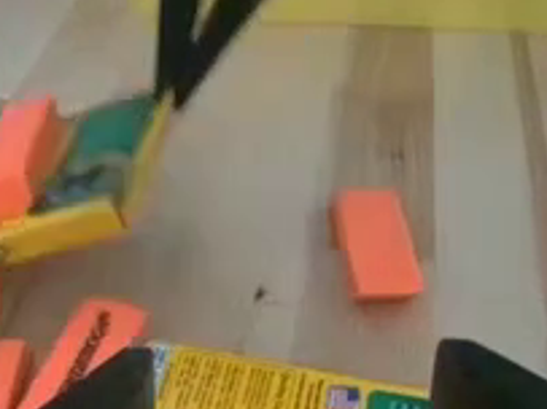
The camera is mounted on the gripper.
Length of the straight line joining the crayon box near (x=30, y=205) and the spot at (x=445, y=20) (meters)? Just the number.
0.239

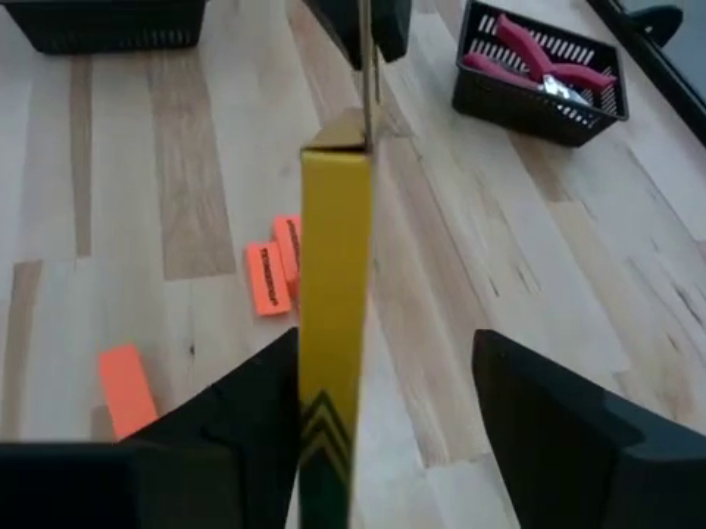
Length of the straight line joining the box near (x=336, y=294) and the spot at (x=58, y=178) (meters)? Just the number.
0.338

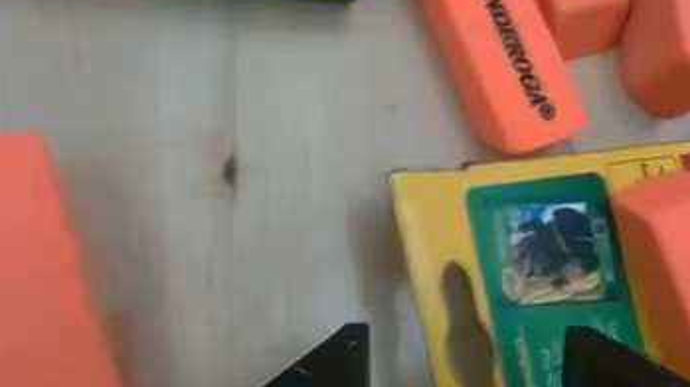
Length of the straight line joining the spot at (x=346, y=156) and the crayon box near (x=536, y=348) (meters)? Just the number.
0.054

